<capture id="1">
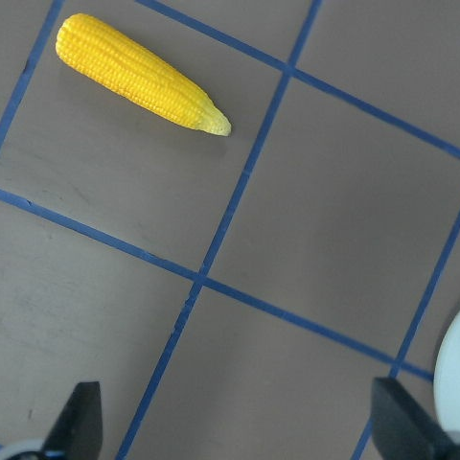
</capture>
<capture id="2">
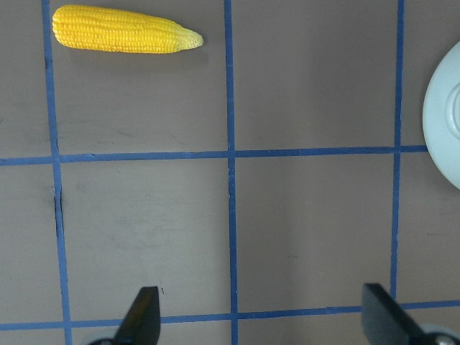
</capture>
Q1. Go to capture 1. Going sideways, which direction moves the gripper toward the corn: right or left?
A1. Left.

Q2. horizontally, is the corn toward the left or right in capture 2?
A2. Left.

